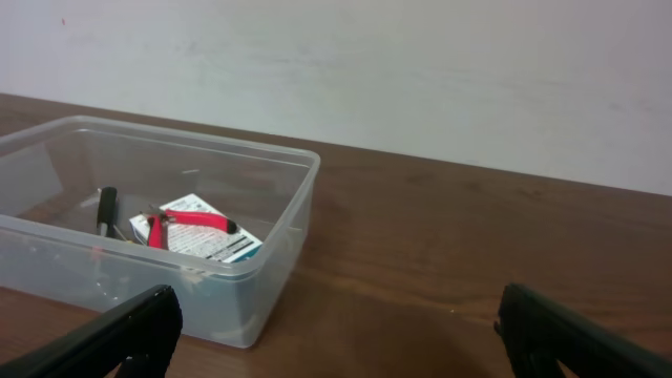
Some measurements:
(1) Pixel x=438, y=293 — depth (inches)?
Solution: roughly 13.1 inches
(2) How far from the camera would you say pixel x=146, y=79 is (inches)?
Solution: roughly 26.1 inches
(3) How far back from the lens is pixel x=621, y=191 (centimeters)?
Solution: roughly 54.6 centimeters
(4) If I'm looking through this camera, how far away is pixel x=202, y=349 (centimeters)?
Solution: roughly 26.7 centimeters
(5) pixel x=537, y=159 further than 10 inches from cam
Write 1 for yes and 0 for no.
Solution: 1
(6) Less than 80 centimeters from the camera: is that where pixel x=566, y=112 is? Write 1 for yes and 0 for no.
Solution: 1
